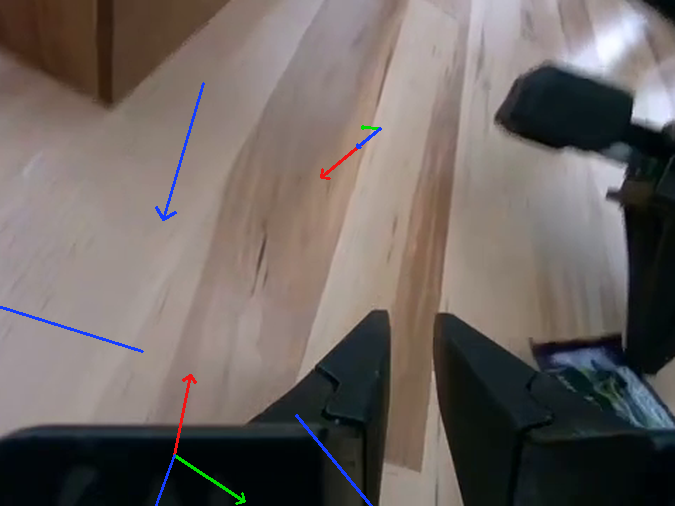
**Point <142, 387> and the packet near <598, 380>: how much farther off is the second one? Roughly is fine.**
0.06 m.

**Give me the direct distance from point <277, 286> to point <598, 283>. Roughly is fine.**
0.16 m.

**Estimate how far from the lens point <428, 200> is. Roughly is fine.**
0.19 m.

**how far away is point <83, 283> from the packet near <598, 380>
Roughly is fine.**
0.18 m.

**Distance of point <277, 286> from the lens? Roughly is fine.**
0.15 m.

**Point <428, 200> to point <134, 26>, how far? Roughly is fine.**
0.12 m.

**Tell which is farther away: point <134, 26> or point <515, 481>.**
Point <134, 26>.

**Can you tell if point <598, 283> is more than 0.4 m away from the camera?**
No.

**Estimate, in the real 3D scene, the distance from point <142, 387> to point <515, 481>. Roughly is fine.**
0.09 m.

